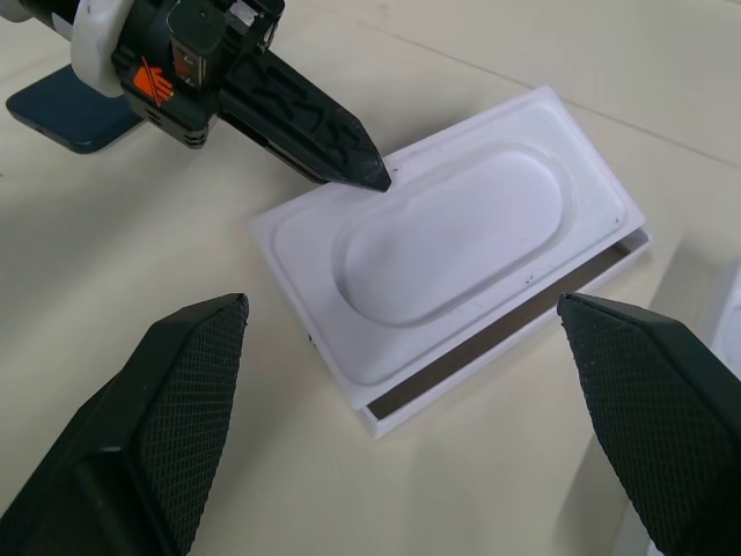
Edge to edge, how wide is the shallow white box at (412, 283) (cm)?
9.6 centimetres.
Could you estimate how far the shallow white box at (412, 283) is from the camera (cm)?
18.9 centimetres.
